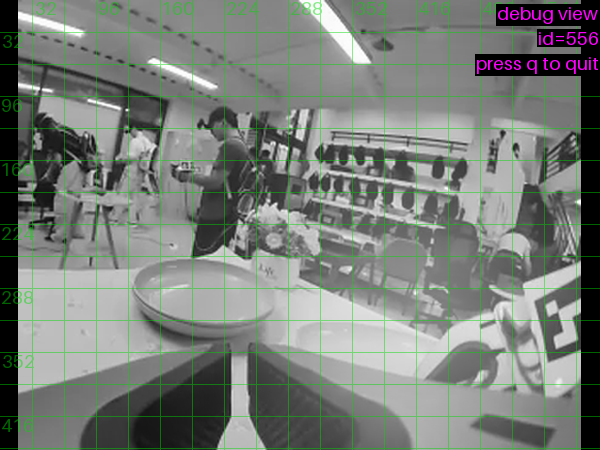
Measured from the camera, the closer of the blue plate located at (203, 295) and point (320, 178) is the blue plate located at (203, 295).
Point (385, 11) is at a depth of 2.05 m.
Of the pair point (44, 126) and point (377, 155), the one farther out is point (377, 155).
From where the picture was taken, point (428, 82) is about 3.25 m away.
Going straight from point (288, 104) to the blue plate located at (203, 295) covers 4.97 m.
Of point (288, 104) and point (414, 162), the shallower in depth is point (414, 162).
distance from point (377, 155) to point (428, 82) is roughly 1.32 m
